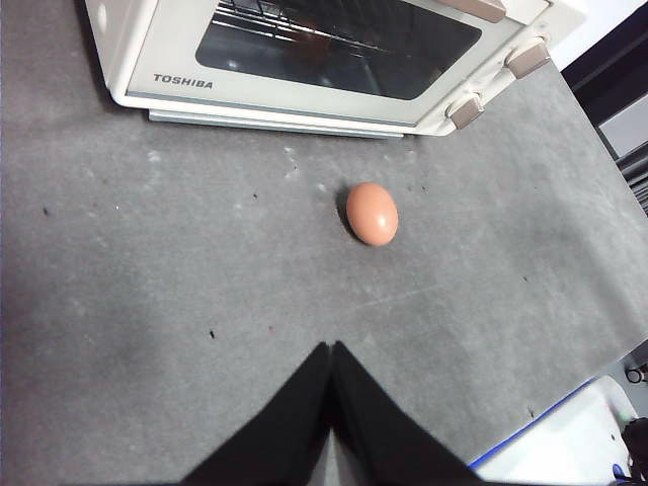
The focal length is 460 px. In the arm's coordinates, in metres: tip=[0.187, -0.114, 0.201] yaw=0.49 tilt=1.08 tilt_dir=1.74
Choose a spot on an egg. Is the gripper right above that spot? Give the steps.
Egg: pixel (372, 215)
Where the gripper would land: (161, 473)
Error right in the picture ≈ 0.127 m
Error up in the picture ≈ 0.210 m
Picture right, in the arm's axes = (cos(yaw), sin(yaw)) = (cos(0.49), sin(0.49)) = (0.882, 0.471)
Picture up, in the arm's axes = (-sin(yaw), cos(yaw)) = (-0.471, 0.882)
Move = error right × picture right + error up × picture up = 0.127 × (0.882, 0.471) + 0.210 × (-0.471, 0.882) = (0.013, 0.245) m
Goal = tip + move = (0.187, -0.114) + (0.013, 0.245) = (0.200, 0.131) m
Distance to move = √(0.013² + 0.245²) = 0.245 m
Lined up (within 0.02 m)? 0.245 ≥ 0.02, so no
